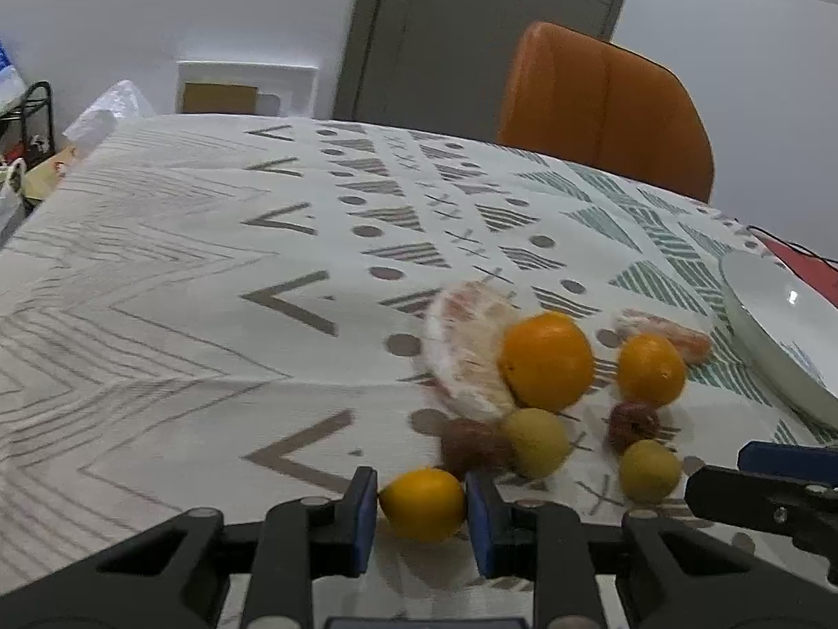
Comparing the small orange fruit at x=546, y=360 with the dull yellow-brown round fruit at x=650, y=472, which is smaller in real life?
the dull yellow-brown round fruit
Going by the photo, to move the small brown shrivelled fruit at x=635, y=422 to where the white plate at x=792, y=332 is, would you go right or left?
right
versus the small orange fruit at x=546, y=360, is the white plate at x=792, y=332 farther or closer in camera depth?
farther
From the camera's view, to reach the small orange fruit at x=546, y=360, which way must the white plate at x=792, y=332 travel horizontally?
left
